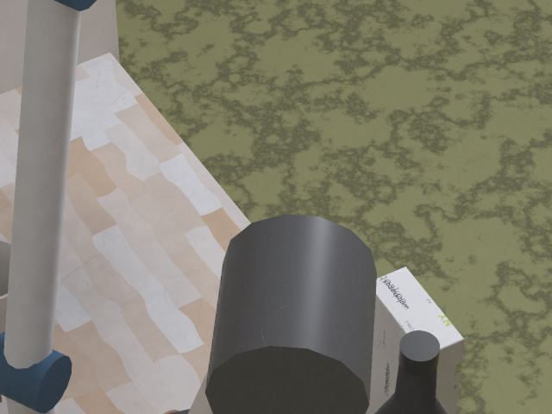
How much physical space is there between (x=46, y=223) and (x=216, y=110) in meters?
1.851

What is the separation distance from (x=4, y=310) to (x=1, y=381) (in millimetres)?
197

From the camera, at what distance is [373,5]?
347.7cm

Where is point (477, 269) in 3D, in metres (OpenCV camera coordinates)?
(0.330, 0.102, 3.008)

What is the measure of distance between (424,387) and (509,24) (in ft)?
7.026

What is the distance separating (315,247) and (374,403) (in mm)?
498

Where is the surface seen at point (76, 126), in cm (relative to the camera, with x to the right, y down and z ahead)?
(-21.4, -8.6, 196.6)

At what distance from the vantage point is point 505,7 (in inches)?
136.82

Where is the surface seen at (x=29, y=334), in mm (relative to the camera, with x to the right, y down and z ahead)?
(-199, 103, 1487)

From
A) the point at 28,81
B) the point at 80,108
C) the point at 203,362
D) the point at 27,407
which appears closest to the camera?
the point at 28,81

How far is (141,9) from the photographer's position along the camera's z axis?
3.466 metres

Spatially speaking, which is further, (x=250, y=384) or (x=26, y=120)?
(x=26, y=120)

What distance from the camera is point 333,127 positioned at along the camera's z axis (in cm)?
324.3

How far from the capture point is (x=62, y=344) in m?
1.755

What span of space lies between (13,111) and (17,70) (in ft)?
0.153

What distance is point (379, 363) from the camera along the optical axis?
160.3 cm

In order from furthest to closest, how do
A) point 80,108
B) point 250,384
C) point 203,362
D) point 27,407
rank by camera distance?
point 80,108, point 203,362, point 27,407, point 250,384

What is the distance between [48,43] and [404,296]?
396 mm

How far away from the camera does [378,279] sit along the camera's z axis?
1.566 meters

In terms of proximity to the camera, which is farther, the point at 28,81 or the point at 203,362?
the point at 203,362

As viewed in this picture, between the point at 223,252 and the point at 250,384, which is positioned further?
the point at 223,252

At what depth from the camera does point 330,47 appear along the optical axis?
11.129 feet

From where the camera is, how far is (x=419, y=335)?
4.498 ft
